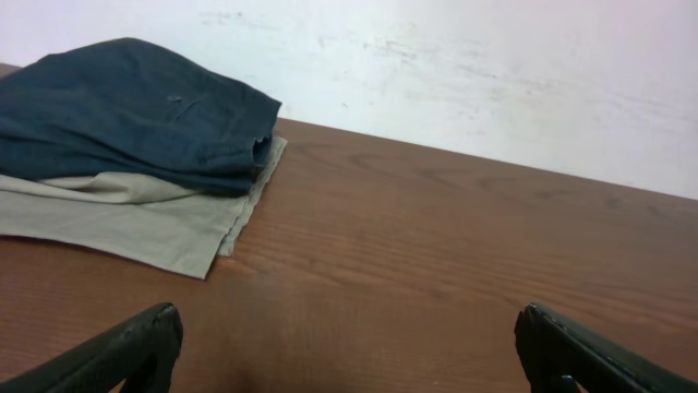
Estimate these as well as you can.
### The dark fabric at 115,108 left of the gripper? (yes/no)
Yes

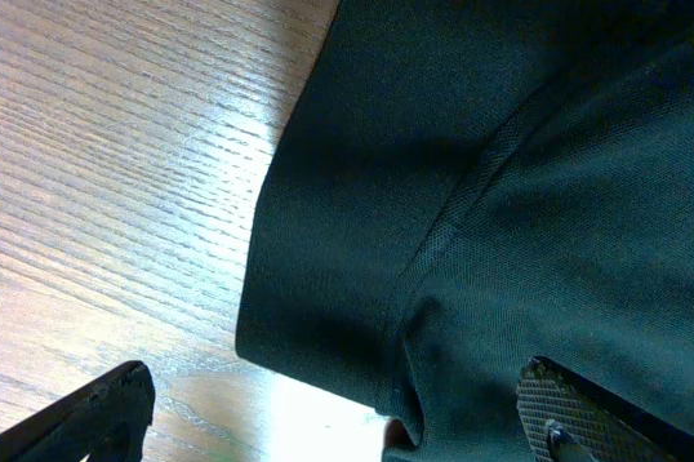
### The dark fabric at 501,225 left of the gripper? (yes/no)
No

